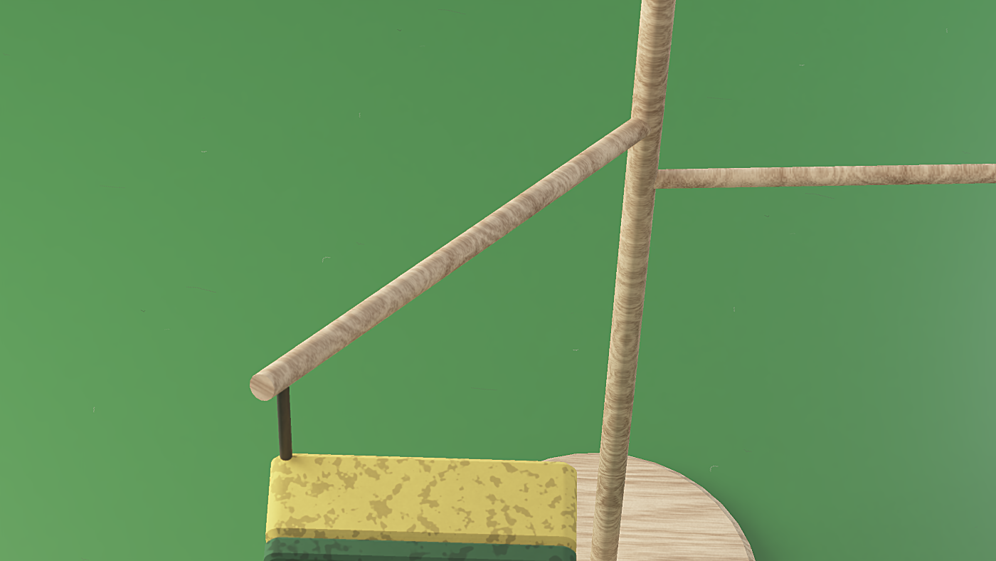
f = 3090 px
Can you tell how far the surface at <844, 165> is from the camera (cm)?
=> 121.7 centimeters.
How far away does the surface at <260, 495> sit from the point where this was shot (cm)?
=> 111.6 centimeters.
What distance is the surface at <180, 369> from the camera at (cm)?
=> 114.9 centimeters.
Need depth of the surface at <723, 529> from the camera. Measure in cm.
=> 109.5 centimeters.
How far does the camera sit from the surface at <869, 301> (cm)?
=> 117.7 centimeters.
